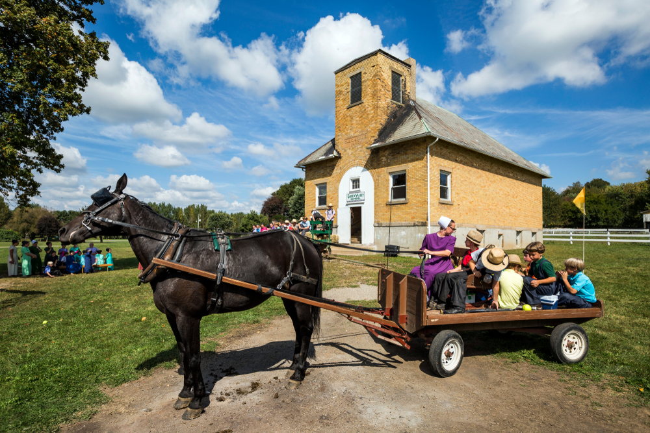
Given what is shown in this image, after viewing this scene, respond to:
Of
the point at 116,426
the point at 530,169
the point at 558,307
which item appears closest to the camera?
the point at 116,426

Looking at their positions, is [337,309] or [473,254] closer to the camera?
[337,309]

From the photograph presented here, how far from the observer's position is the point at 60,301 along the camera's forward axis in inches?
357

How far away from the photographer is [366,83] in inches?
728

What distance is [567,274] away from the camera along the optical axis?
202 inches

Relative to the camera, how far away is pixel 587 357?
488cm

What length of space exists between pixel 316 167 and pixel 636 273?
16.4 meters

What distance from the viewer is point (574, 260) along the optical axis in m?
5.07

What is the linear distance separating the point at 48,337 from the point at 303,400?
538 cm

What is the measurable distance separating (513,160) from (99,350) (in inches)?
934

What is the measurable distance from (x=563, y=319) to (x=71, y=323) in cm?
940

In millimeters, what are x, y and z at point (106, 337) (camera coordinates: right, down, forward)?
(-4090, 2280, 5965)

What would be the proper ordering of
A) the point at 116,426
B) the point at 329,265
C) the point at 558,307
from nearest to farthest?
the point at 116,426 < the point at 558,307 < the point at 329,265

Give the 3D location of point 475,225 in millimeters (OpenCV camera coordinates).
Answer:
(8878, 537, 18766)

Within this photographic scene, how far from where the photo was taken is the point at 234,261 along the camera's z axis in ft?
13.1

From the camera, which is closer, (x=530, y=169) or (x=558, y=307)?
(x=558, y=307)

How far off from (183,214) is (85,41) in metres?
62.3

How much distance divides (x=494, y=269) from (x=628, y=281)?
8820mm

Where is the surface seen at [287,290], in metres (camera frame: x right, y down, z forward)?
(-0.50, 1.00, 4.28)

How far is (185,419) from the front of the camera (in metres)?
3.45

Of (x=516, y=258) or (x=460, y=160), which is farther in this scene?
(x=460, y=160)

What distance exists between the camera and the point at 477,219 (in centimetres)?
1895

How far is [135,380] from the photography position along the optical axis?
4.37 meters
